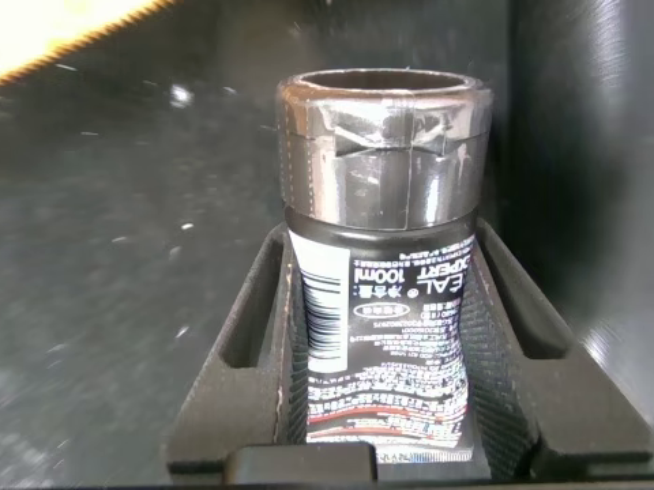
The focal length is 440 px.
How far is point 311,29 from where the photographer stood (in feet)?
0.435

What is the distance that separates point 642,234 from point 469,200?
0.054 meters

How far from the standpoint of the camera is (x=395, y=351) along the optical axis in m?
0.104

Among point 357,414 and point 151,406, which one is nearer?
point 357,414

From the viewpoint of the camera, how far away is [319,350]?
0.349 feet

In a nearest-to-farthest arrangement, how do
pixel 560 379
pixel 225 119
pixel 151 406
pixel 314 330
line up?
pixel 560 379, pixel 314 330, pixel 225 119, pixel 151 406

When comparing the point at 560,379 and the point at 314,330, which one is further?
the point at 314,330

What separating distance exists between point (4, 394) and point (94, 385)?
0.113ft

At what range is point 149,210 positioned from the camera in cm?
14.8

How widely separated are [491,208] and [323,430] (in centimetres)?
8.7

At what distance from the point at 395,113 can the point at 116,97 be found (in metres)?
0.100

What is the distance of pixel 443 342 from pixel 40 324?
0.141 m

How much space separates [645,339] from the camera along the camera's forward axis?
11.8 centimetres

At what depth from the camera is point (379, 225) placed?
0.091m

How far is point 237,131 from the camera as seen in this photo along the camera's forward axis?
0.462 feet

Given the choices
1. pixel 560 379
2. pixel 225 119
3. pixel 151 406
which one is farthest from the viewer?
pixel 151 406

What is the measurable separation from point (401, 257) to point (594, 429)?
46mm

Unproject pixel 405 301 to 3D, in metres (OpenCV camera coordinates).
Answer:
(0.018, 0.013, 0.099)

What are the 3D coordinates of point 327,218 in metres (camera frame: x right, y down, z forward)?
(0.000, -0.006, 0.094)

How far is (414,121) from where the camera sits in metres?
0.081

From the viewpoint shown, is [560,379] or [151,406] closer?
[560,379]

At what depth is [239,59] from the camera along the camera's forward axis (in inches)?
5.32

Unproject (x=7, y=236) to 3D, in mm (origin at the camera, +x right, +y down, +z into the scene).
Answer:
(-108, -3, 151)
